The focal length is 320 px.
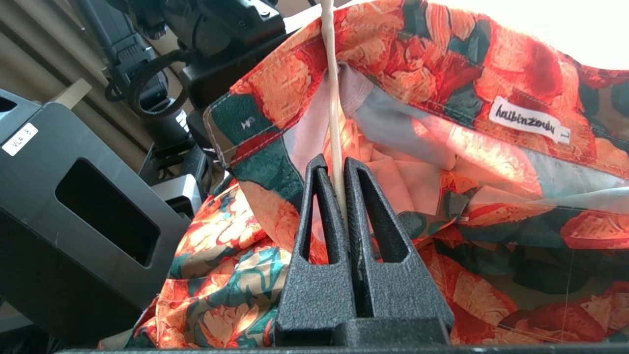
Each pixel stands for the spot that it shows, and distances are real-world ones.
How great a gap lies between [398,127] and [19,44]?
1646mm

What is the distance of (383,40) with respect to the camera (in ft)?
0.50

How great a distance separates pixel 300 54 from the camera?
5.61 inches

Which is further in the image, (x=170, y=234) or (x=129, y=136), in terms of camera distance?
(x=129, y=136)

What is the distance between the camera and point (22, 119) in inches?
11.44

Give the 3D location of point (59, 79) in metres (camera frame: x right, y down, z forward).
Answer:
(-1.057, -0.407, 1.299)

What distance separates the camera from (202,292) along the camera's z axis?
0.35 m

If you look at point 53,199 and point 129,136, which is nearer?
point 53,199

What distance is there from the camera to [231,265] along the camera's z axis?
1.145 feet

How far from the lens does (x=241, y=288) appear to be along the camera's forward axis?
0.30m

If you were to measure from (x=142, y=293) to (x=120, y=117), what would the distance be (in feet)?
4.43

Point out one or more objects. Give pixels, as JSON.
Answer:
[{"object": "hanger", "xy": [333, 80]}]

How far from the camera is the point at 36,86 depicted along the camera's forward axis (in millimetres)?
1269

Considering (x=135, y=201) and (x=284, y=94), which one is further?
(x=135, y=201)

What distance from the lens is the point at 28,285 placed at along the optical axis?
297 millimetres

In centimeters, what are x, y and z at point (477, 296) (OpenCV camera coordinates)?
(11.2, 8.2, 21.8)

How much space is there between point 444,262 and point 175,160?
0.56 meters

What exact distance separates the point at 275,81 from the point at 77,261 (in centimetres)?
28.8
